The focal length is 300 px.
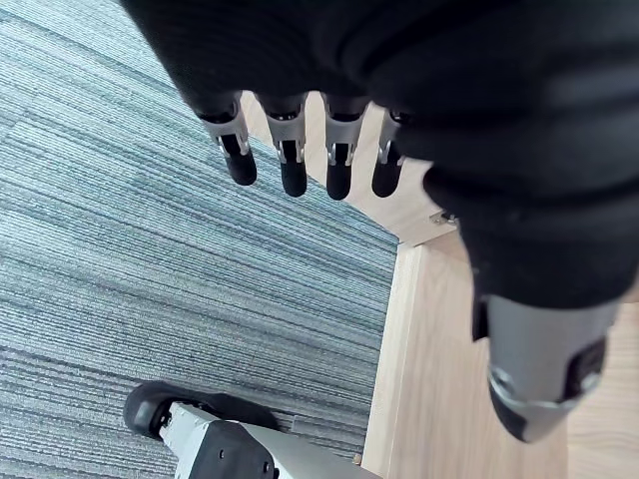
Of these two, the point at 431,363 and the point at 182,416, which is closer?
the point at 182,416

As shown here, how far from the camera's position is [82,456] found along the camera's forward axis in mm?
346

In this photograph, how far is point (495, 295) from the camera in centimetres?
5.4

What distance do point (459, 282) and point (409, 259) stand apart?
0.09 meters

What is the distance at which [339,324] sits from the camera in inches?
19.70

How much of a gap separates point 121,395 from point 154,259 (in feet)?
0.57

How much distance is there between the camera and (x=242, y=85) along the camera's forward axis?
74mm

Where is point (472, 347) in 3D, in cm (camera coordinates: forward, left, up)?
(49.7, -23.7, -16.4)

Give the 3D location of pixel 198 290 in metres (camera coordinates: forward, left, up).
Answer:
(0.433, 0.186, -0.062)

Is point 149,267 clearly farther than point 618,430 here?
No

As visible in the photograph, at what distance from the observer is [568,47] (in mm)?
35

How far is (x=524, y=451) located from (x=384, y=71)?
64.0cm

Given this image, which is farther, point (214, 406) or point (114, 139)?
point (114, 139)

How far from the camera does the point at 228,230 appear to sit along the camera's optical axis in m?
0.47

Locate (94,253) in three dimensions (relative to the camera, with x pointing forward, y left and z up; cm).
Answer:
(39.7, 30.7, -0.8)

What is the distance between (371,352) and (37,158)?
21.88 inches

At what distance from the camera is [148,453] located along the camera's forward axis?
370mm

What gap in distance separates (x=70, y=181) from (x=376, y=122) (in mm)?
409

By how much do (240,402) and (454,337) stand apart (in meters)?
0.34

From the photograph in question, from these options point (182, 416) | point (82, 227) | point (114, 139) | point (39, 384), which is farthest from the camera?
point (114, 139)

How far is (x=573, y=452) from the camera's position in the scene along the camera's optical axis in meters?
0.51

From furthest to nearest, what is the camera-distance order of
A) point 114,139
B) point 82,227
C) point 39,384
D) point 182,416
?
1. point 114,139
2. point 82,227
3. point 39,384
4. point 182,416

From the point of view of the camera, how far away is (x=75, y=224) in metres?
0.40
